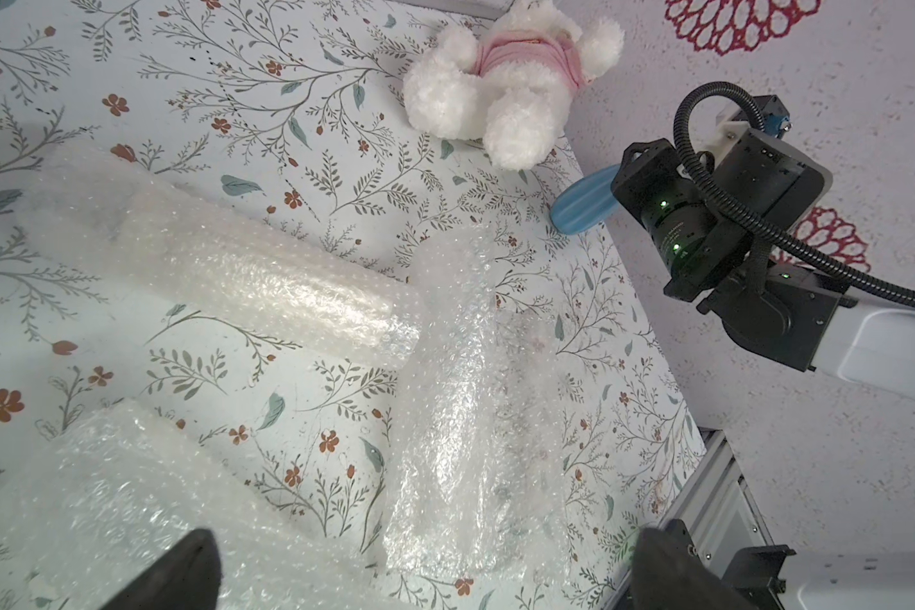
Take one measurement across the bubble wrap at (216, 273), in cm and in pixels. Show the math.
Real span ≈ 6.4 cm
Endpoints: (202, 310), (240, 215)
Span in pixels = √((240 - 202)² + (310 - 215)²) = 102 px
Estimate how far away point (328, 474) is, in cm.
33.0
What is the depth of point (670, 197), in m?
0.39
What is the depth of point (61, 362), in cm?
26.4
